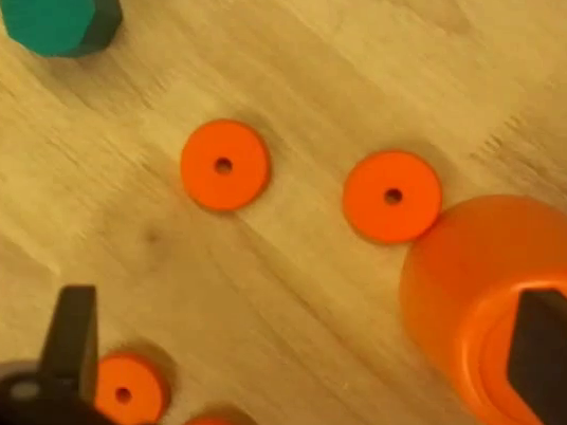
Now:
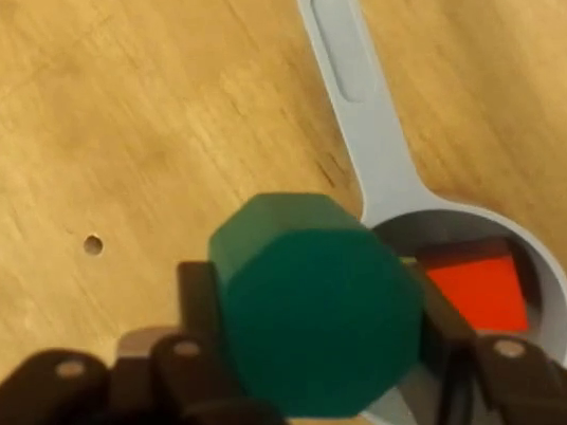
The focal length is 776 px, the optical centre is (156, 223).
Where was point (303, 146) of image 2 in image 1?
out of view
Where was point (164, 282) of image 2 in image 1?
out of view
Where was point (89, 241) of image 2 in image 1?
out of view
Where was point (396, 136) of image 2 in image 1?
out of view
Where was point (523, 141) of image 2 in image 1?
out of view
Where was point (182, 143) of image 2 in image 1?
out of view
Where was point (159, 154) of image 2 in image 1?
out of view
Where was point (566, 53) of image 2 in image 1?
out of view
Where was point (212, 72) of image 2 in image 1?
out of view
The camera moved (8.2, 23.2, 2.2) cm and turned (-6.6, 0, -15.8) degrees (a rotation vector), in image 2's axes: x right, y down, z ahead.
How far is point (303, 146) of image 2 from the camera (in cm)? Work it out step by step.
Match in image 1: out of view, so can't triangulate
Depth ≈ 32.4 cm
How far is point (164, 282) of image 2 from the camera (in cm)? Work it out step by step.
Match in image 1: out of view, so can't triangulate
Depth ≈ 35.3 cm
